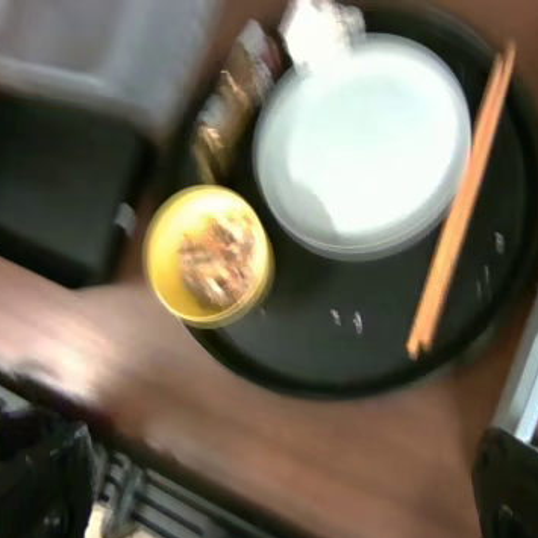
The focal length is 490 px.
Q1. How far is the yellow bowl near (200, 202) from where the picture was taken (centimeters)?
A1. Around 45.9 cm.

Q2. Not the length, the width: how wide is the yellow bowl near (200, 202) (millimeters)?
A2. Looks like 118 mm.

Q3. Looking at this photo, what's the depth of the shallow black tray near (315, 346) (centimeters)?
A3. Roughly 43.9 cm from the viewpoint.

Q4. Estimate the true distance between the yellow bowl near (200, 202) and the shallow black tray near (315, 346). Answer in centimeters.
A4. roughly 17.0 cm

